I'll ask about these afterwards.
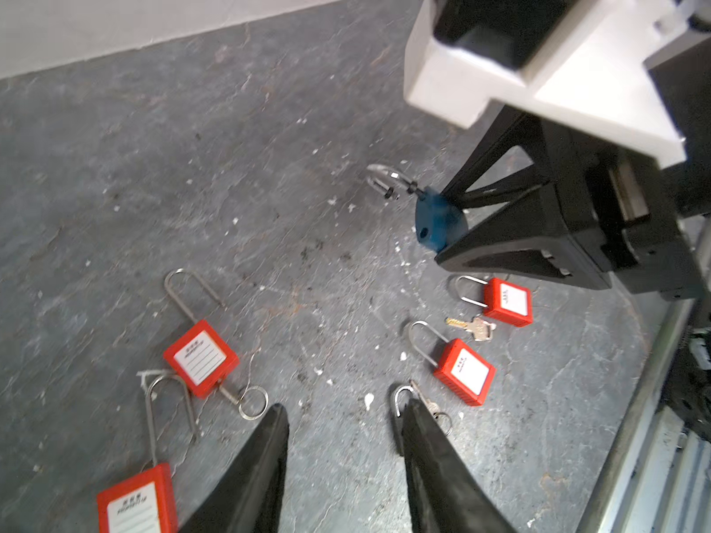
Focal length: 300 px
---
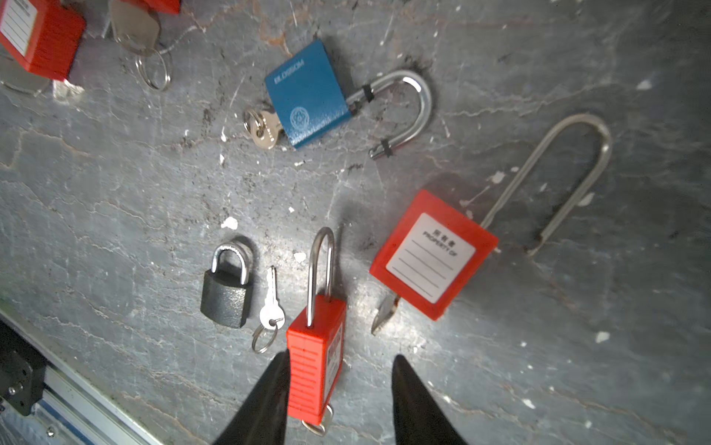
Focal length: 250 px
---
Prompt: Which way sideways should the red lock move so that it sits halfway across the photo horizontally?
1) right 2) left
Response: 1) right

